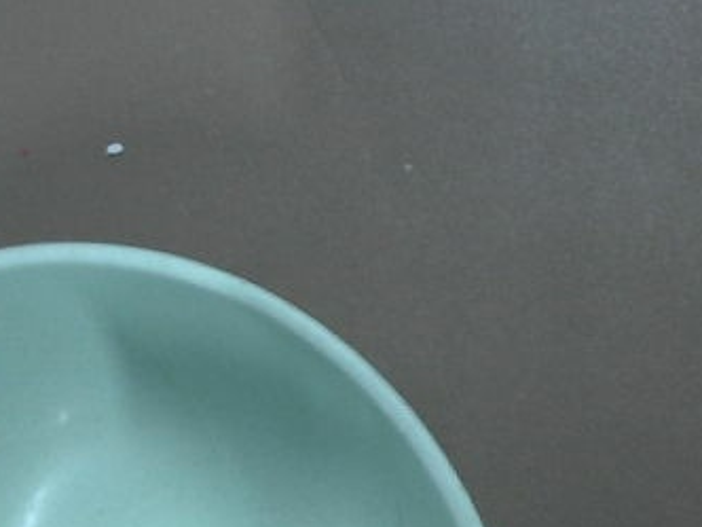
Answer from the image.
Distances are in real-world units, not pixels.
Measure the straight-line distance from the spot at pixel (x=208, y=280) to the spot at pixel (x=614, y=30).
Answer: 96 mm.
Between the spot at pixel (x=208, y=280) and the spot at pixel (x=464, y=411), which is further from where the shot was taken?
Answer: The spot at pixel (x=464, y=411).
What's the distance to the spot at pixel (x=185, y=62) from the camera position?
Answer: 205 mm.
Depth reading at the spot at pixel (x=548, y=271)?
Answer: 186 mm.
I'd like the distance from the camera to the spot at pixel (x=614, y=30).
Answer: 187 mm.
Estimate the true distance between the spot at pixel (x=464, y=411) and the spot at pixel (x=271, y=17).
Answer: 88 mm.
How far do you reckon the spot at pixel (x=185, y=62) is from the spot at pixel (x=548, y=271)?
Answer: 86 mm.
